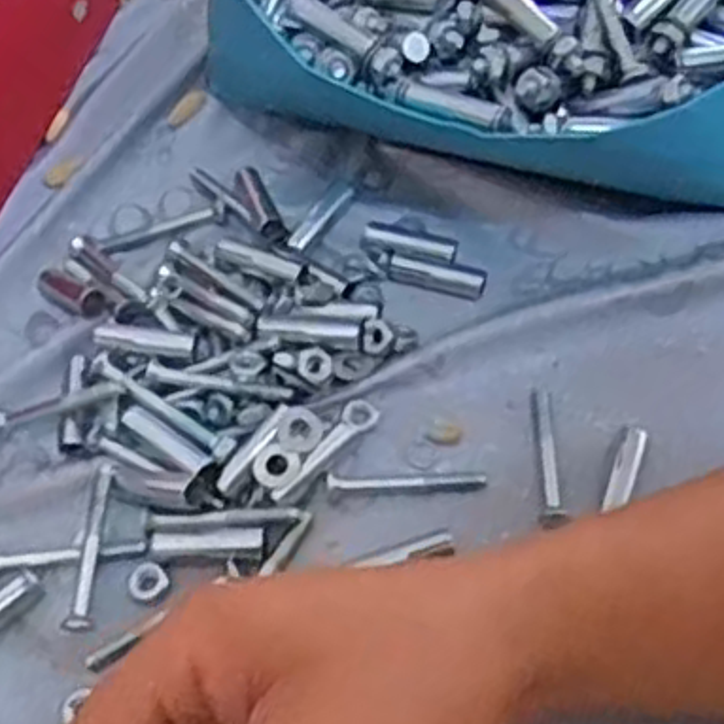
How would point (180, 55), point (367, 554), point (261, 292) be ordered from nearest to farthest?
point (367, 554) → point (261, 292) → point (180, 55)

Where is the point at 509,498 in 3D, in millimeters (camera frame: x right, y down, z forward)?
(53, 48, 399)

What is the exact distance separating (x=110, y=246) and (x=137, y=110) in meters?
0.080

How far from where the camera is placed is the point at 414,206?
477 mm

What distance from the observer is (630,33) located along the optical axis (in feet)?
1.333

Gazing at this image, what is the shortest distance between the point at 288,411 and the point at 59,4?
23.8 cm

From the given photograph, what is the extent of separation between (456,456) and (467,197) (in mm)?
127

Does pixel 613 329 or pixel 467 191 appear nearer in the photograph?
pixel 613 329

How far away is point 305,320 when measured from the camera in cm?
43.1

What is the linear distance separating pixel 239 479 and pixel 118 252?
0.428ft

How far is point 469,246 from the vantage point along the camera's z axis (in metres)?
0.459

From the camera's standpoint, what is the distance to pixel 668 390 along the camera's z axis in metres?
0.416

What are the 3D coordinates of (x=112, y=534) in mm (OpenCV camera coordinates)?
(-89, 61, 406)

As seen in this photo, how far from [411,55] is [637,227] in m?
0.121

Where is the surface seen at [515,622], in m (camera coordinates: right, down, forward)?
(0.040, 0.067, 0.290)

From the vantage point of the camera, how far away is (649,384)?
41.7cm

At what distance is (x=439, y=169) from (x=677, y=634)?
24.6 centimetres

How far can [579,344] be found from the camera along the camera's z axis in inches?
16.82

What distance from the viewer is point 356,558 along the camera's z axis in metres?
0.390

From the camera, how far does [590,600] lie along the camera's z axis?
295 millimetres

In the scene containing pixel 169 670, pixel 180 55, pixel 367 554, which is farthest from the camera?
pixel 180 55

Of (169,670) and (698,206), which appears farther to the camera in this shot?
(698,206)
